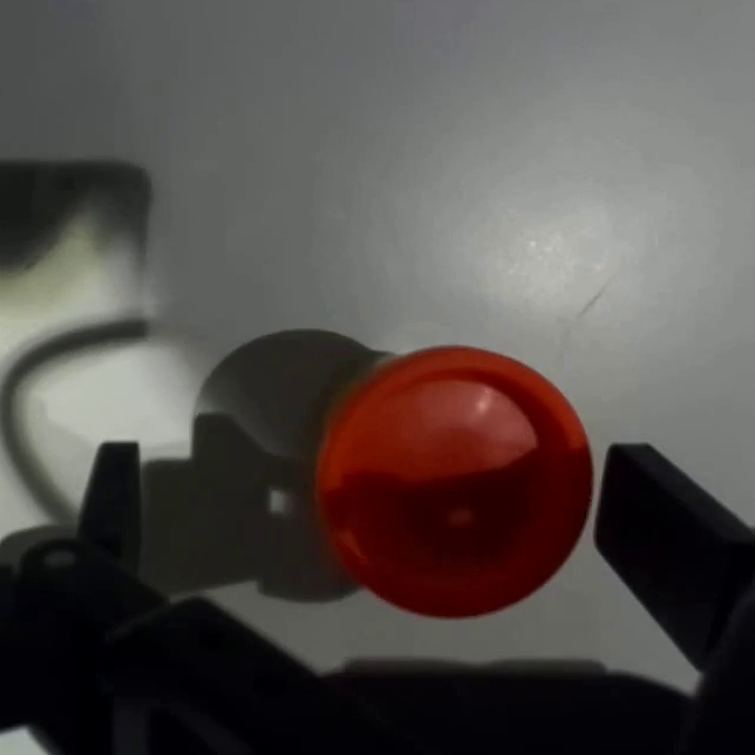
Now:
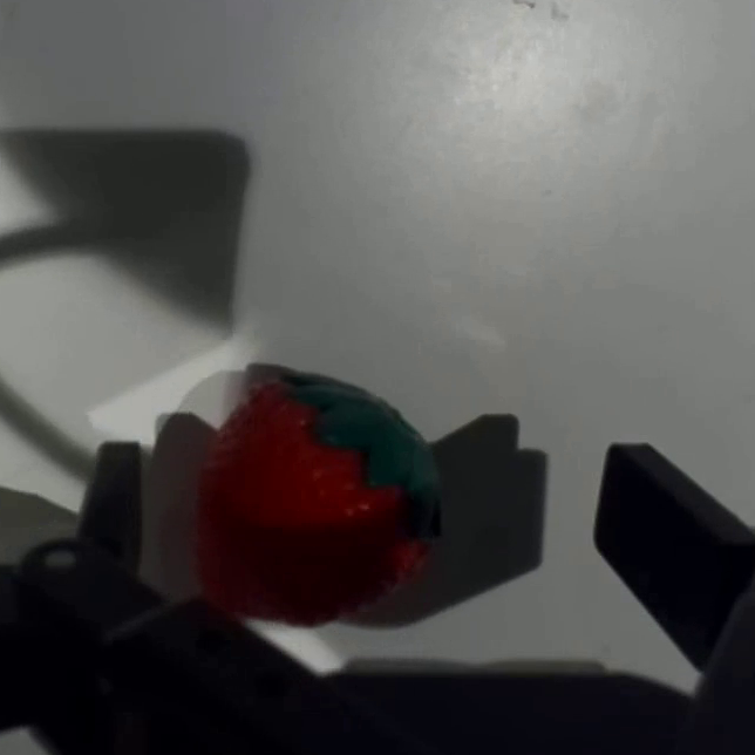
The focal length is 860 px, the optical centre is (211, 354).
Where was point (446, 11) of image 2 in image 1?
hidden
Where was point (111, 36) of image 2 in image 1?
hidden
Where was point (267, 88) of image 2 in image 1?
hidden
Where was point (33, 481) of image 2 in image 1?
out of view
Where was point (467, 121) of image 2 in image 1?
hidden
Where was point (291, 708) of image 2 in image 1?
on the gripper
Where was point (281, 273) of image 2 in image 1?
hidden
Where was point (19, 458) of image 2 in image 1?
out of view
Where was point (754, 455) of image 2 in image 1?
out of view
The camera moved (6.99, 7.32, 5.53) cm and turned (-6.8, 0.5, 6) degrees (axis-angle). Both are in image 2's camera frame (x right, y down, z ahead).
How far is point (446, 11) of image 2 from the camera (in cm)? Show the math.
Same point in image 1: hidden, so can't triangulate
Estimated depth ≈ 16.6 cm
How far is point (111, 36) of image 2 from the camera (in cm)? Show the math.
Same point in image 1: hidden, so can't triangulate
Estimated depth ≈ 16.5 cm
